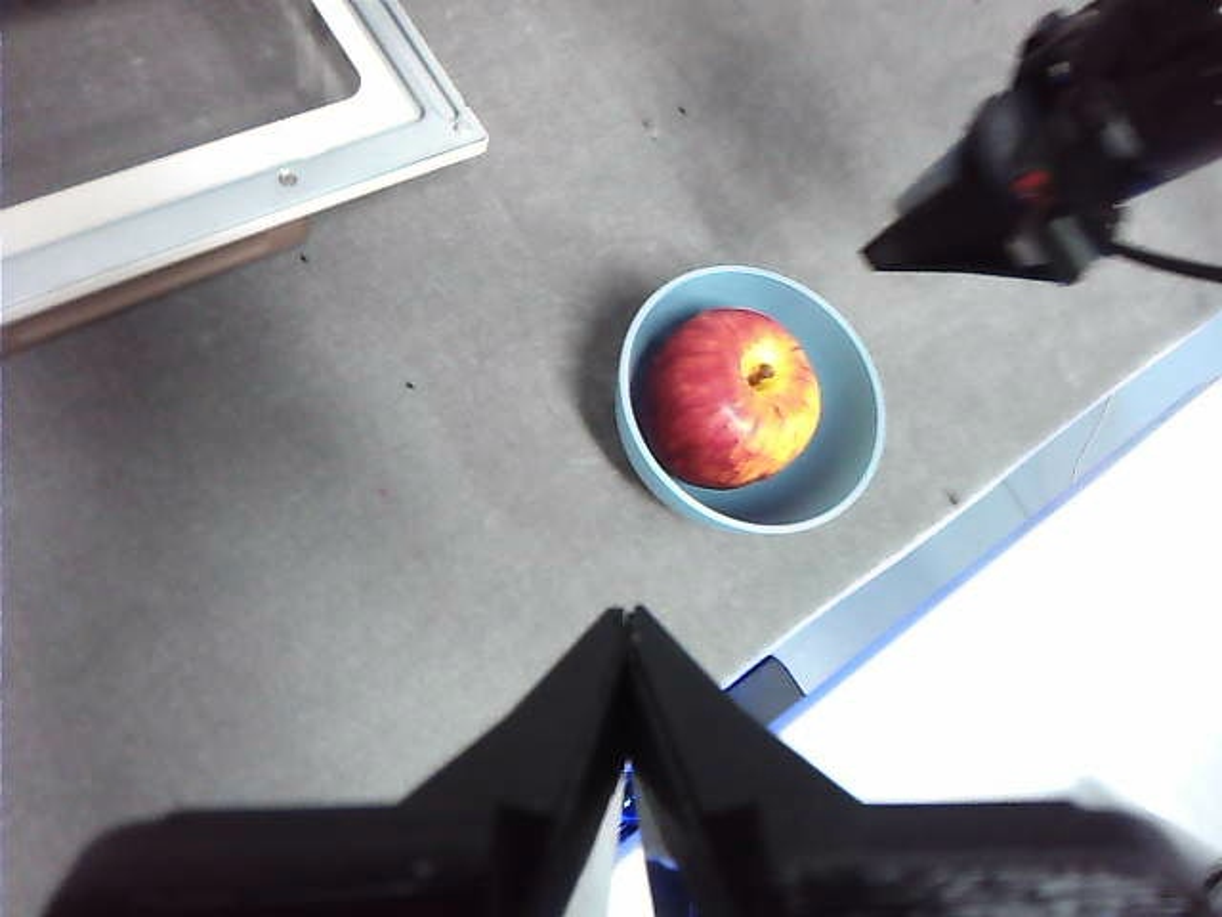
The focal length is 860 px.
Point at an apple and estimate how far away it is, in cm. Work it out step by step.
Pixel: (732, 383)
Opposite edges: (732, 308), (732, 488)
Span in pixels = 488 − 308 = 180 px
Physical span ≈ 7.6 cm
Distance from the camera = focal length × physical span ÷ span in pixels = 860 × 7.6 ÷ 180 = 36.3 cm
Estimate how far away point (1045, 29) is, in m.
0.31
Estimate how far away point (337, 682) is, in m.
0.33
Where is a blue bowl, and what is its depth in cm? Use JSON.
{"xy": [829, 476], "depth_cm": 38.0}
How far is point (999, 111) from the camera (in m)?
0.31
